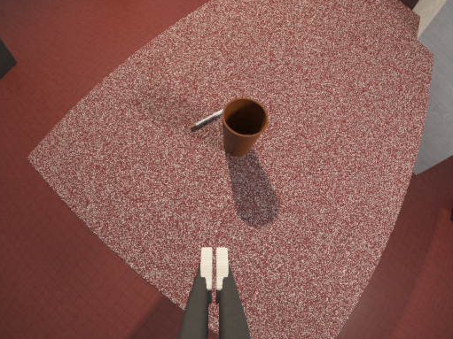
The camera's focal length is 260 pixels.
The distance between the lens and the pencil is 482mm.
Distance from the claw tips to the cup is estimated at 339mm.
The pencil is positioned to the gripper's left.
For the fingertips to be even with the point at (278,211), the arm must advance 252mm.
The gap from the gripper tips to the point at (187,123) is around 375mm.
